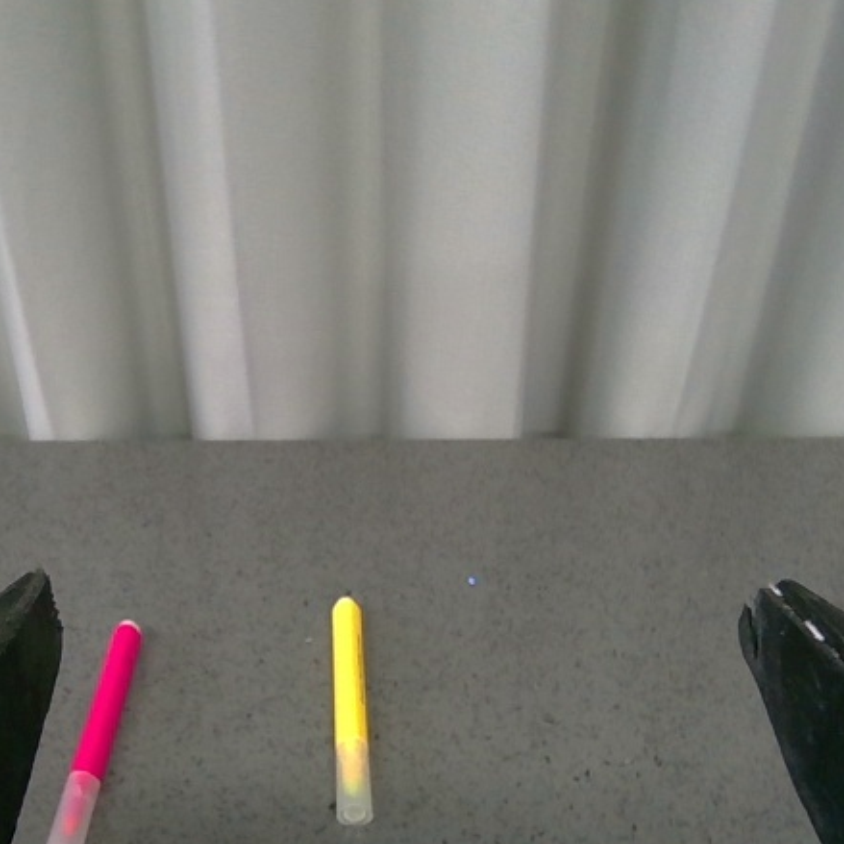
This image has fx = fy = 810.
- To point the jaws dead-on at the pink pen, how much should they move horizontally and vertically in the end effector's frame in centimetres? Count right and up as positive.
= (-12.2, -25.1)
- I need the approach-axis distance from the fingertips to the pink pen. Measure in centimetres.
= 17.3
